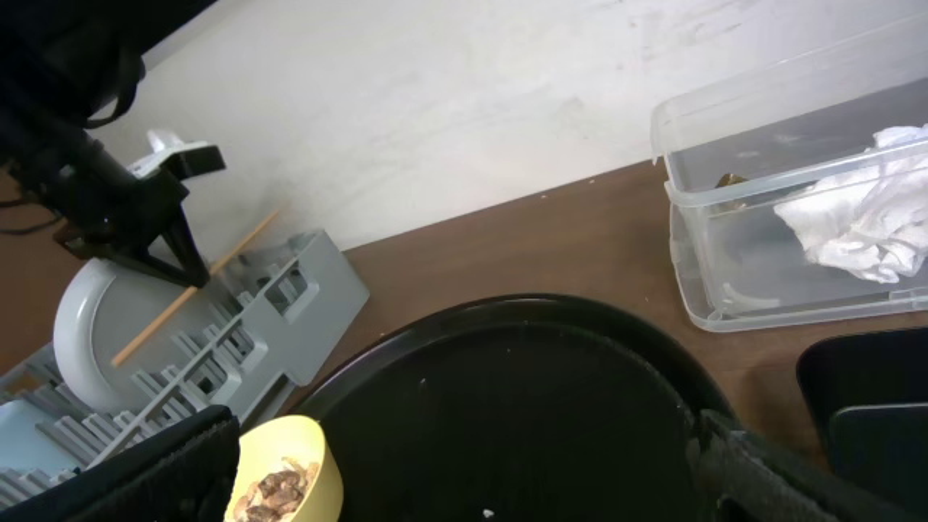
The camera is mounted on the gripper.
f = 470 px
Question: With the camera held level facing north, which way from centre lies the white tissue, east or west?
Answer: east

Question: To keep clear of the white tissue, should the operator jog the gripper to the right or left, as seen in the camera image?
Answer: left

